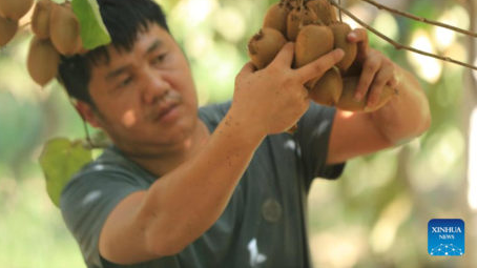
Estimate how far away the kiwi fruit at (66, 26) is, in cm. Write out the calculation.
Edges: (58, 3), (69, 55)
True span ≈ 6.6 cm
Apparent span = √((69 - 58)² + (55 - 3)²) = 53 px
Focal length ≈ 1560 px
Distance = focal length × true span / apparent span = 1560 × 6.6 / 53 = 194.3 cm
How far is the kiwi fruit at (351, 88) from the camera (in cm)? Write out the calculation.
Edges: (343, 79), (396, 93)
True span ≈ 6.1 cm
Apparent span = √((396 - 343)² + (93 - 79)²) = 55 px
Distance = focal length × true span / apparent span = 1560 × 6.1 / 55 = 173.0 cm
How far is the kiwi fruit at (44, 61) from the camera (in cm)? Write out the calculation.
Edges: (48, 38), (40, 85)
True span ≈ 6.0 cm
Apparent span = √((48 - 40)² + (85 - 38)²) = 48 px
Distance = focal length × true span / apparent span = 1560 × 6.0 / 48 = 195.0 cm
